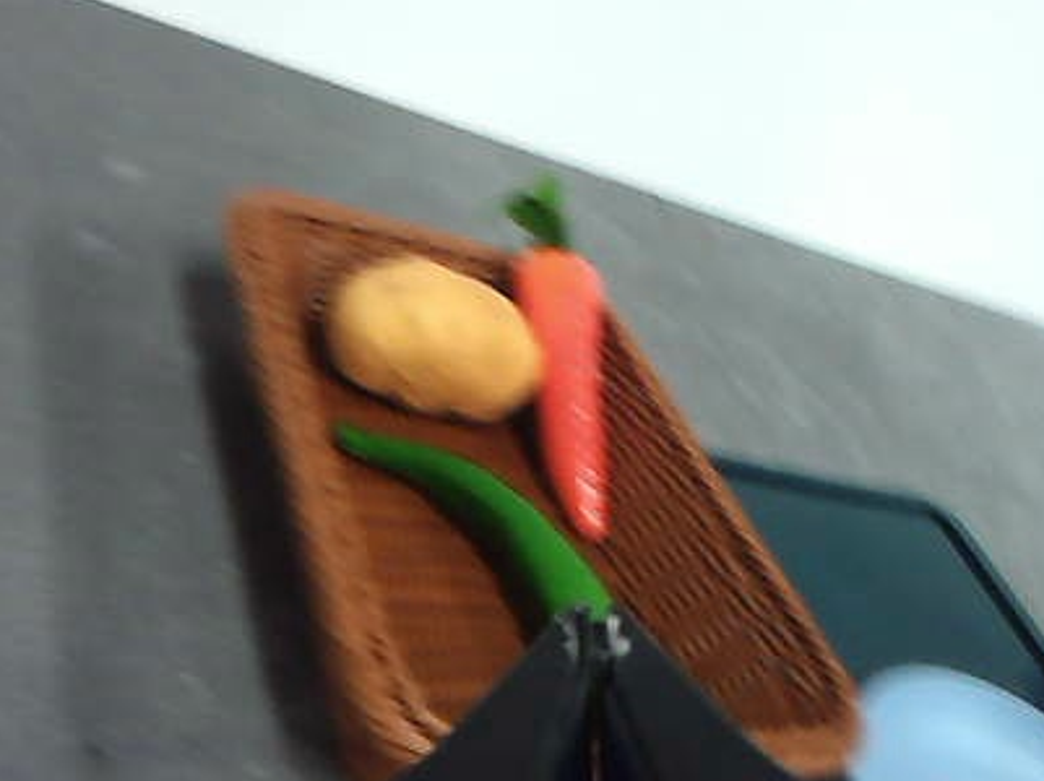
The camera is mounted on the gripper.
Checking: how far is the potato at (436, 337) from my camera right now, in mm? 477mm.
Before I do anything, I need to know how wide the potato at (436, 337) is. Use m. 0.061m.
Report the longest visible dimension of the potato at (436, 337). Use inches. 3.8in.
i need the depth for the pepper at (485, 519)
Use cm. 44.8cm.
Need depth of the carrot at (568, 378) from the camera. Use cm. 51.5cm.
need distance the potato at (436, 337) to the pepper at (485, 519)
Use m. 0.080m.
